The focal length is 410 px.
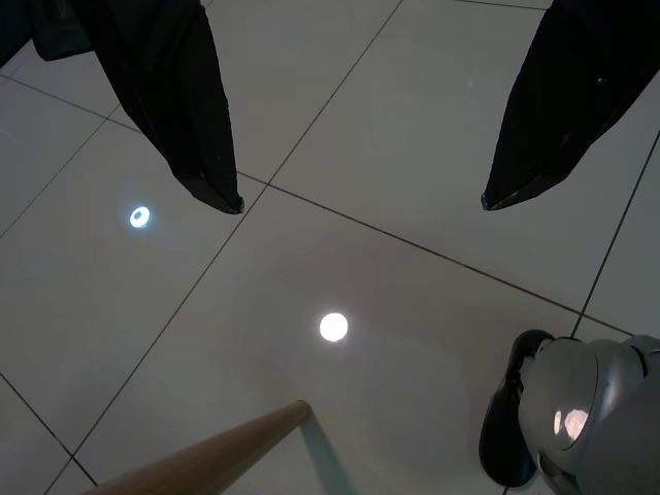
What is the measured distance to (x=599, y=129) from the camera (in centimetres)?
7.6

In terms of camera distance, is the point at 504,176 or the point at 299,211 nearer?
the point at 504,176

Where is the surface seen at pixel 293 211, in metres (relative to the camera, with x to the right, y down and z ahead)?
(-0.065, -0.076, 0.741)

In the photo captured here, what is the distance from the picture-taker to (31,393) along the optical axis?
756 millimetres

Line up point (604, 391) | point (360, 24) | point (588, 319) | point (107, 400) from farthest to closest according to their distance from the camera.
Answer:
point (360, 24), point (107, 400), point (588, 319), point (604, 391)

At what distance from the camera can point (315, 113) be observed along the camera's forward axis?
837 mm

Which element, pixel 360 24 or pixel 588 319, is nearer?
pixel 588 319

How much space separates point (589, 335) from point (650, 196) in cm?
23.6

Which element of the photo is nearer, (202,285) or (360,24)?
(202,285)

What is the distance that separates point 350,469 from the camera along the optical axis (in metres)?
0.542

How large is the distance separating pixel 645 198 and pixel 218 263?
27.10 inches

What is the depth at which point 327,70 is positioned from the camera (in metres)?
0.884

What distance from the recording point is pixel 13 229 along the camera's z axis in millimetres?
971

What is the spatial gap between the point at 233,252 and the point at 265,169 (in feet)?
0.591

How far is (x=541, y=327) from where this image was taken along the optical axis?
548 mm

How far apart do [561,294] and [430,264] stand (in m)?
0.184

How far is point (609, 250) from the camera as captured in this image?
57.4 cm

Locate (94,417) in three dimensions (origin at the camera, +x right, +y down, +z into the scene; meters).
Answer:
(-0.399, 0.278, 0.685)

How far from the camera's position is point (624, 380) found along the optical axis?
19.9 cm

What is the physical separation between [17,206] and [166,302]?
577mm

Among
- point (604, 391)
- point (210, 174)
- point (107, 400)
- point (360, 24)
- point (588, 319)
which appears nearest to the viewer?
point (210, 174)

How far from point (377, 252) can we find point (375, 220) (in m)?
0.060

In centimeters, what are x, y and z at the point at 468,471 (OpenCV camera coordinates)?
(17.5, 27.4, 50.6)
